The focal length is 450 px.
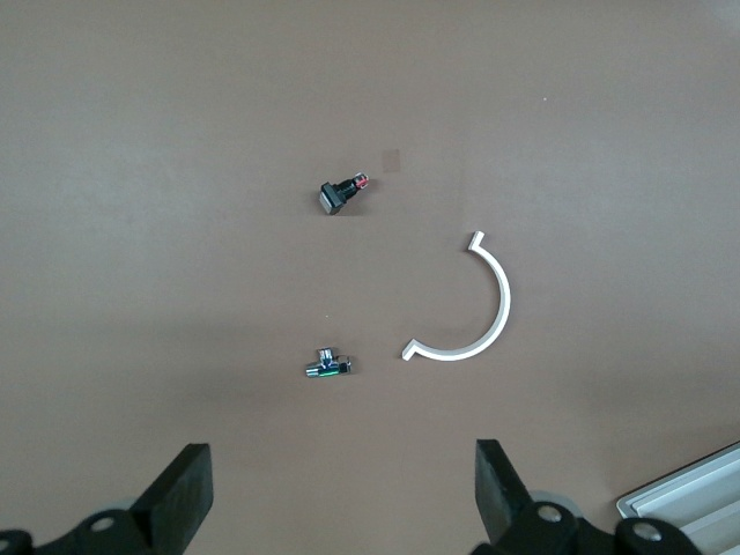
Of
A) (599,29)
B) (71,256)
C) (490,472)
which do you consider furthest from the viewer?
(71,256)

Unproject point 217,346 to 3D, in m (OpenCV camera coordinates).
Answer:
(-0.215, 0.088, 0.617)

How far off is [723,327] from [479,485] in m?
0.63

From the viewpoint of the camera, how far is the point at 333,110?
587mm

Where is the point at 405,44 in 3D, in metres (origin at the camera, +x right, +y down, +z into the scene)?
(0.041, -0.309, 0.579)

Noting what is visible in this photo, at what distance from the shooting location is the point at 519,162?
23.13 inches

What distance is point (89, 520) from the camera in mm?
103

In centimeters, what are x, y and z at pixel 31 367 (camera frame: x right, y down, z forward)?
(-48.1, 11.9, 62.5)

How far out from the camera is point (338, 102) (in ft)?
1.92

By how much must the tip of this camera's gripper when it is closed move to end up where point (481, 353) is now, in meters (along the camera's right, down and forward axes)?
(0.157, 0.034, 0.444)

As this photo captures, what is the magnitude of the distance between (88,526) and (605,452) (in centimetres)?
66.7

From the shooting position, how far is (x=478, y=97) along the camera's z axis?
1.909 ft

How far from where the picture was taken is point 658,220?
58.9cm

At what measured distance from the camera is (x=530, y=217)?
59.3cm

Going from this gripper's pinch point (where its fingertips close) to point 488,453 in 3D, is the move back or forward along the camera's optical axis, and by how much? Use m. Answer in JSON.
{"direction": "back", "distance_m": 0.024}

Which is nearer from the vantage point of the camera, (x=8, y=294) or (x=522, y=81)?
(x=522, y=81)

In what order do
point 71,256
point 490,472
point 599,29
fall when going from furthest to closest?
point 71,256 → point 599,29 → point 490,472

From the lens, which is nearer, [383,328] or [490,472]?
[490,472]

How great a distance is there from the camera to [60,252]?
61.1cm

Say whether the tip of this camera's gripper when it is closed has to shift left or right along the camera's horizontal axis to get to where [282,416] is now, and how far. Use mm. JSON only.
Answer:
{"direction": "left", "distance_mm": 116}

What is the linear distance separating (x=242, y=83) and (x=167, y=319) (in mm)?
334

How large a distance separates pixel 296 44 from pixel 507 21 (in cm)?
27.4

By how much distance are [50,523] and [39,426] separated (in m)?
0.14

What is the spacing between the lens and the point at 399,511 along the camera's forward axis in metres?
0.63

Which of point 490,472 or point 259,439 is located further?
point 259,439

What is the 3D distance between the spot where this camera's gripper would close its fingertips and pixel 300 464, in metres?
0.51

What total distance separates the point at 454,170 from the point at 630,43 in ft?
0.91
